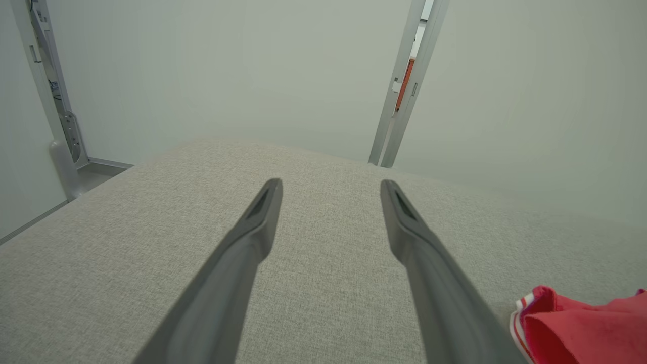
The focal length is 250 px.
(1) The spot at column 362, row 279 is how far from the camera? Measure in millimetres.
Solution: About 240 millimetres
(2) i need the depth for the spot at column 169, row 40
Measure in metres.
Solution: About 0.679 metres
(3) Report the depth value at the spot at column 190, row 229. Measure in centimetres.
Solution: About 26.5 centimetres
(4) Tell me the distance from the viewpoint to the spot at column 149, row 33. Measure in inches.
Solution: About 26.6 inches
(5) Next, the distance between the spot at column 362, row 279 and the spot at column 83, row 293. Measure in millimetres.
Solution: About 239 millimetres
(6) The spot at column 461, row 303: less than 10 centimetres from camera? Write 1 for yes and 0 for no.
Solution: 1
